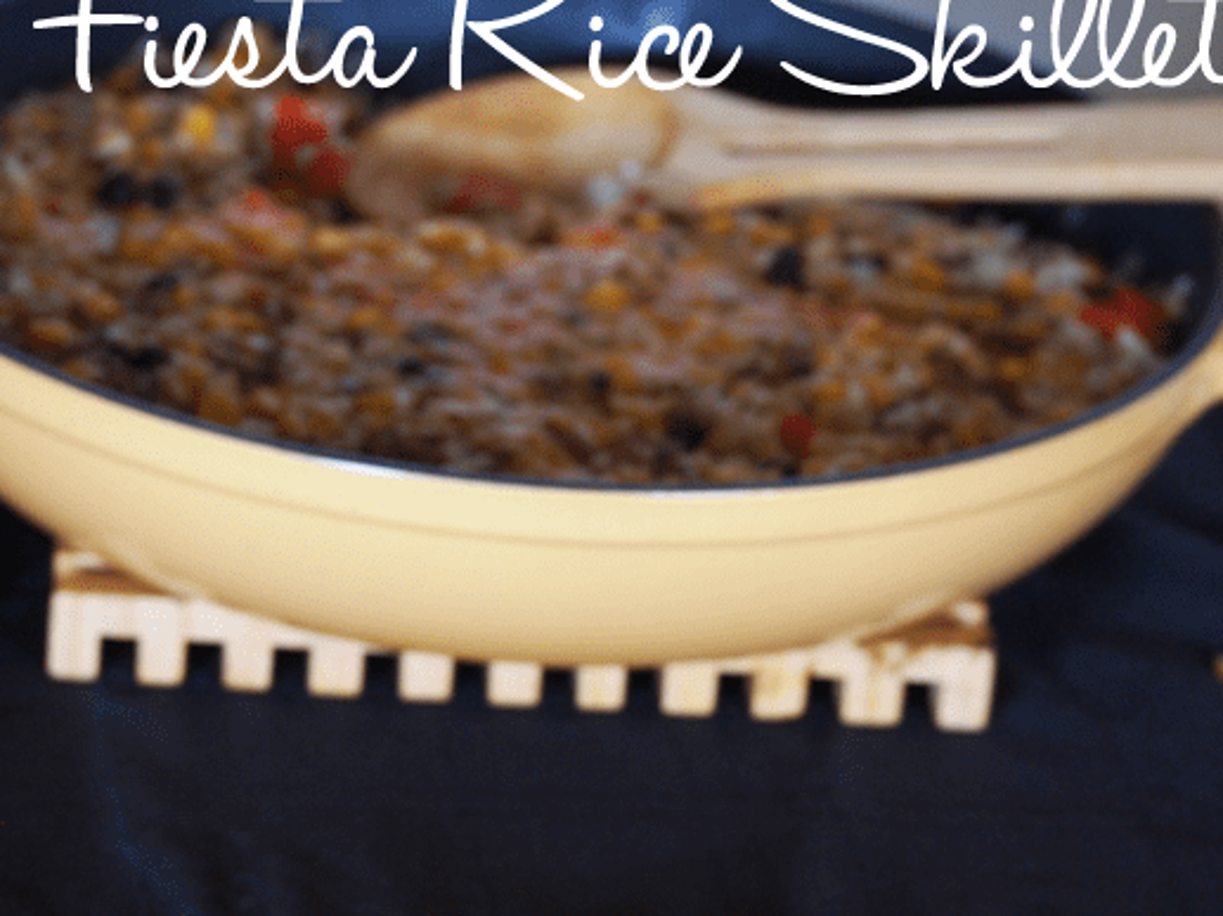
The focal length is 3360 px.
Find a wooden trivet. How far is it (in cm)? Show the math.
Position in the image: (516, 685)
Endpoints: (48, 628), (992, 685)
Span in the image = √((992 − 48)² + (685 − 628)²) = 946 px
Real span ≈ 18.4 cm
Distance from the camera = focal length × real span / span in the image = 3360 × 18.4 / 946 = 65.4 cm
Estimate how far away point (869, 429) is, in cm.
64.6
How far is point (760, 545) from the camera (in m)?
0.58
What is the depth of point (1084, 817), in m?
0.65
